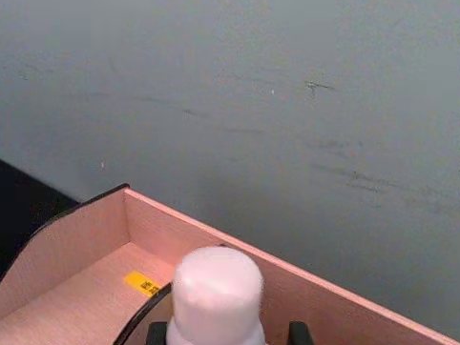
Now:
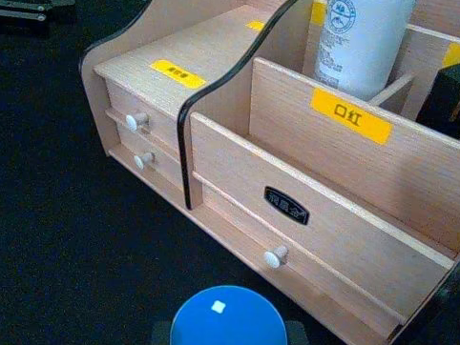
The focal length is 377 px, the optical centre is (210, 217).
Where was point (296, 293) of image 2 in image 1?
out of view
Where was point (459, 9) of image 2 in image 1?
[331, 309]
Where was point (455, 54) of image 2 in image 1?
out of view
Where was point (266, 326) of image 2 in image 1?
out of view
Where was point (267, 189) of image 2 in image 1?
out of view
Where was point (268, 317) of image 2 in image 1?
out of view
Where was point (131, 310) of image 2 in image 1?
out of view
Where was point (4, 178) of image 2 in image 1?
out of view
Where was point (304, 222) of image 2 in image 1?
out of view
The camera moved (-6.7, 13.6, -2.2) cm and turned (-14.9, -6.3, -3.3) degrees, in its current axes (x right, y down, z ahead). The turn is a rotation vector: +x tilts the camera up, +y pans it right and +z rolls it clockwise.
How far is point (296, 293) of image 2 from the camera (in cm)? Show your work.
In image 1: out of view, so can't triangulate
Depth by eye: about 24.1 cm
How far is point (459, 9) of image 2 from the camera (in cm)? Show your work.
In image 1: (331, 309)
Lens distortion: small
With the camera's turn undone = (331, 309) rotated by (14.9, 6.3, 3.3) degrees = (371, 219)
Shift in y = 219 - 9 = 210 px
Pixels from centre = 219 - 217 = 2 px
Depth = (focal length * move down - pixels from centre * move ahead) / shift = (377 * 13.6 - 2 * (-2.2)) / 210 = (5127.2 - (-4.4)) / 210 = 5131.6 / 210 = 24.4 cm
